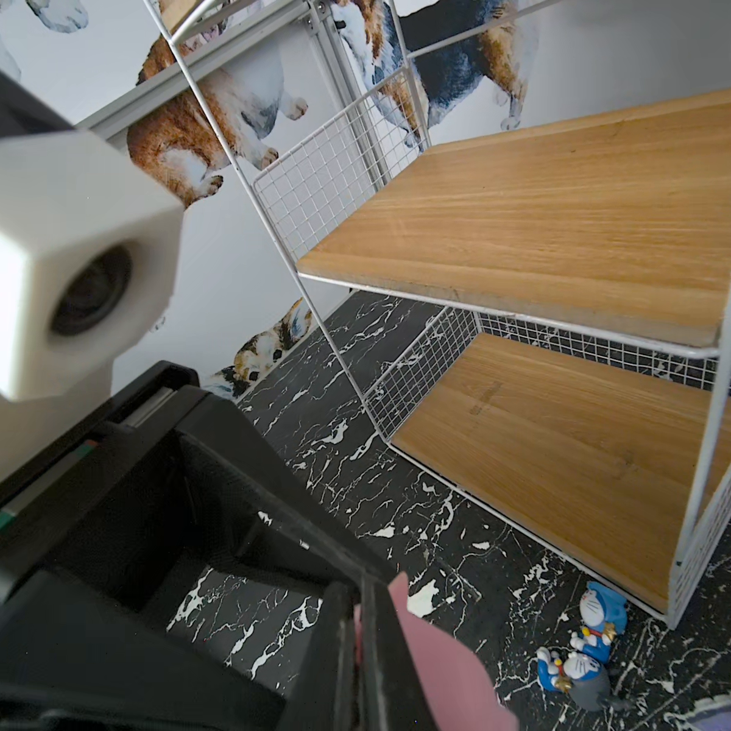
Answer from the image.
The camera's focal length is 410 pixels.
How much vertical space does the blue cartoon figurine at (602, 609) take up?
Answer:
I'd say 2.9 cm.
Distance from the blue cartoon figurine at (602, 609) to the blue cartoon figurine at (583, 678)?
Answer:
Looks like 4.4 cm.
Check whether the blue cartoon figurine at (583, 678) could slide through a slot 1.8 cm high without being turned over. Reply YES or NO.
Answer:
NO
